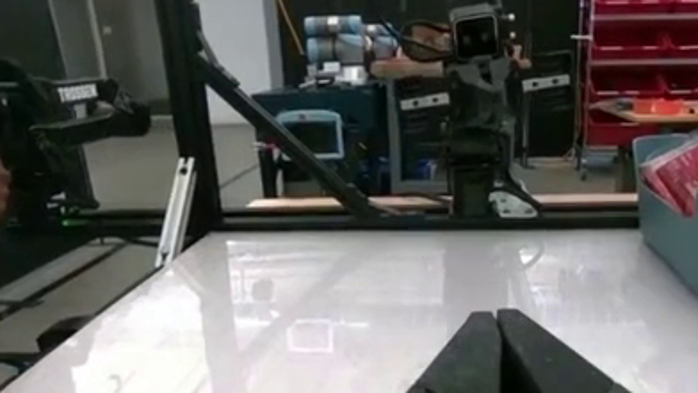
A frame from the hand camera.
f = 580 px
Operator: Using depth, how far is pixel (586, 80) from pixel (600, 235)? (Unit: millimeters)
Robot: Roughly 3281 millimeters.
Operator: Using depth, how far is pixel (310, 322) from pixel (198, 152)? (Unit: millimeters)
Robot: Roughly 344 millimeters.
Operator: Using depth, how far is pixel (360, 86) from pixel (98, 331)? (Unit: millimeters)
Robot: Roughly 2308 millimeters.
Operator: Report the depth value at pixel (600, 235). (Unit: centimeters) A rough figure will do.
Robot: Roughly 68 centimeters.
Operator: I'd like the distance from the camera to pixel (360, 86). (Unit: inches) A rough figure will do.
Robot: Roughly 108 inches.
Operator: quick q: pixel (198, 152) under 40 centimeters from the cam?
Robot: No.
